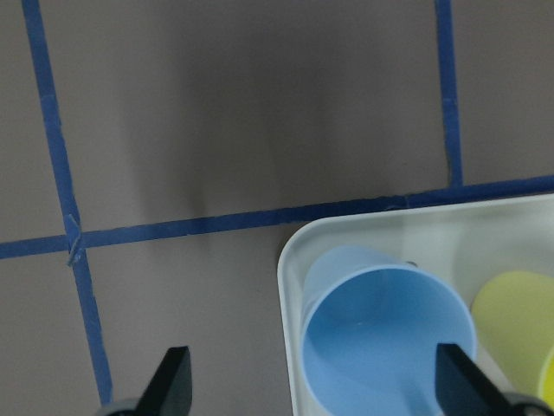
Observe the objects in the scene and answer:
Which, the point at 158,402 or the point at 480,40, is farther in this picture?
the point at 480,40

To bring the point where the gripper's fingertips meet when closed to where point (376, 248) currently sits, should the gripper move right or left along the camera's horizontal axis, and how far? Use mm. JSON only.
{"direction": "right", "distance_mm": 49}

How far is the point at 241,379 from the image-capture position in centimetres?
26.3

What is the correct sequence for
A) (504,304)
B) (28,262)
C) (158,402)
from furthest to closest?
(28,262)
(504,304)
(158,402)

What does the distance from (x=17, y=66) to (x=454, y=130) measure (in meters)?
0.262

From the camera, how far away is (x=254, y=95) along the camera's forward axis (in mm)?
240

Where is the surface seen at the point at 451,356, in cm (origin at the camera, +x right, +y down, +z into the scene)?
(5.7, 4.9, 13.3)

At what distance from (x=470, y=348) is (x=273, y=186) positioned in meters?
0.136

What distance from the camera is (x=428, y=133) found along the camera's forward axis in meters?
0.247

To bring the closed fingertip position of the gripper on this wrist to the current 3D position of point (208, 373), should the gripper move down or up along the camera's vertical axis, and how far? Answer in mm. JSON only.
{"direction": "down", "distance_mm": 49}

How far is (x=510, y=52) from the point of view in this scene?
0.243 metres

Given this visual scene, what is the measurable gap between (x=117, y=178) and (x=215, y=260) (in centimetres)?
7.8

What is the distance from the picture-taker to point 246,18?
23.4 centimetres

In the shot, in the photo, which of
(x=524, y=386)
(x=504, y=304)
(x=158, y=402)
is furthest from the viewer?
(x=504, y=304)

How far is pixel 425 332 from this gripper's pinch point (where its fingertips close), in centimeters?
8.0

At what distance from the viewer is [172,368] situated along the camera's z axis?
127 millimetres

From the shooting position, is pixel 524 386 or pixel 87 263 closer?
pixel 524 386

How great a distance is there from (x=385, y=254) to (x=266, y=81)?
0.417 ft

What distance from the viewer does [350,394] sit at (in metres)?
0.193

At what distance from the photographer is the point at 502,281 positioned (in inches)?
9.62

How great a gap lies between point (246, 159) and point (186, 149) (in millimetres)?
36

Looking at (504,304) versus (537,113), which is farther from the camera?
(537,113)

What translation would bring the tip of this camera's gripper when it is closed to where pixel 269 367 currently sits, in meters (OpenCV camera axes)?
(-0.019, 0.046, 0.103)

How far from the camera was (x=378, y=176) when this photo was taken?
250 millimetres

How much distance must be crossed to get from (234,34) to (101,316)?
0.192 meters

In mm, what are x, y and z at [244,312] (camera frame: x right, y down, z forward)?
(-22, 66, 258)

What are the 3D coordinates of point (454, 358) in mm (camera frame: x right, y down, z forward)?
(58, 49, 132)
